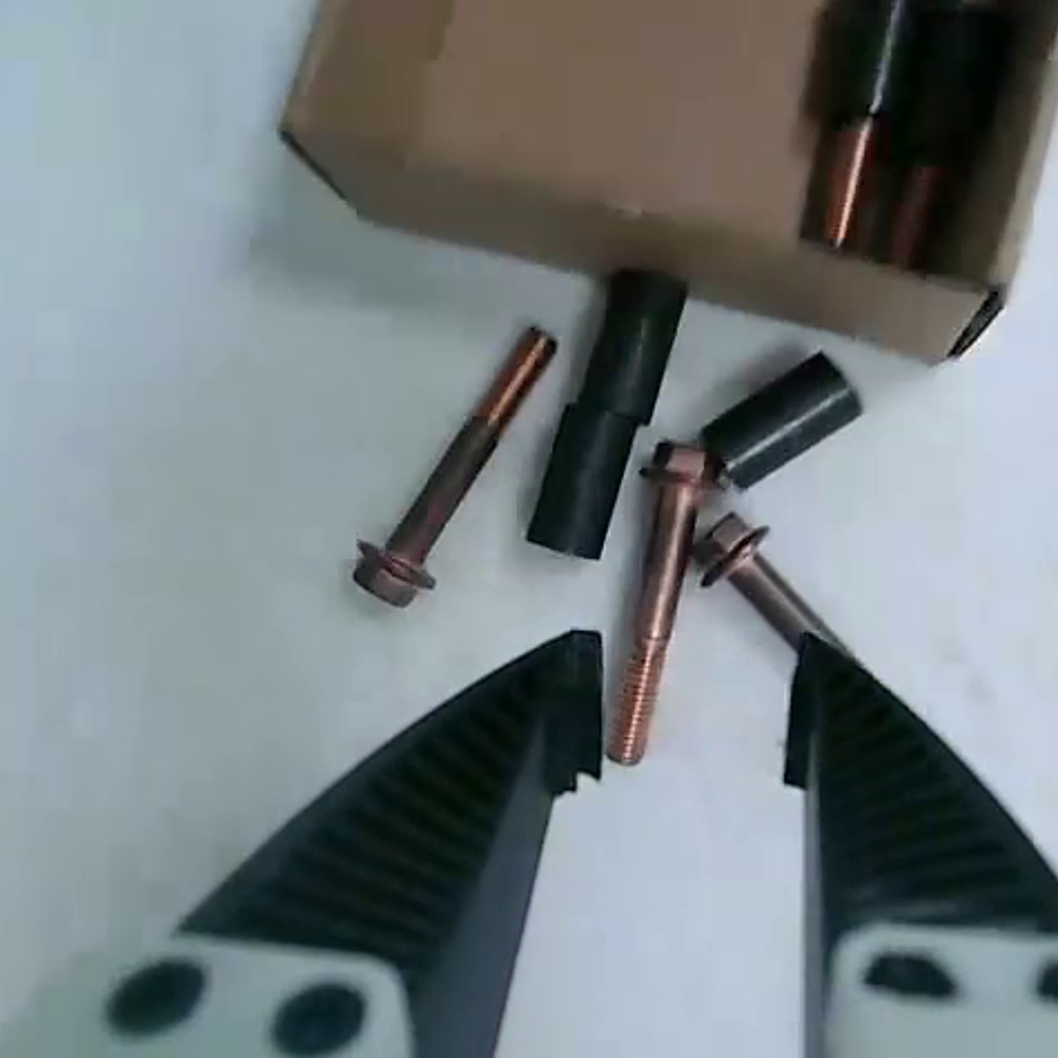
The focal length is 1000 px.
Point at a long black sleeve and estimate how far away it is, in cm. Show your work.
Position in the image: (600, 424)
Edge pixels: (560, 550), (655, 274)
Apparent size = √((655 - 560)² + (550 - 274)²) = 292 px
Actual size ≈ 6.4 cm
Distance from the camera = focal length × actual size / apparent size = 1000 × 6.4 / 292 = 21.9 cm
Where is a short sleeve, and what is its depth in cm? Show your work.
Position in the image: (789, 419)
Edge pixels: (716, 463), (845, 379)
Apparent size = √((845 - 716)² + (463 - 379)²) = 154 px
Actual size ≈ 3.3 cm
Distance from the camera = focal length × actual size / apparent size = 1000 × 3.3 / 154 = 21.4 cm
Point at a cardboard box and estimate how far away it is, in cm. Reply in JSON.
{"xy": [600, 125], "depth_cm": 24.0}
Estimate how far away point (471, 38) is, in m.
0.246
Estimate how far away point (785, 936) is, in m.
0.218
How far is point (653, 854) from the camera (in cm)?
22.3
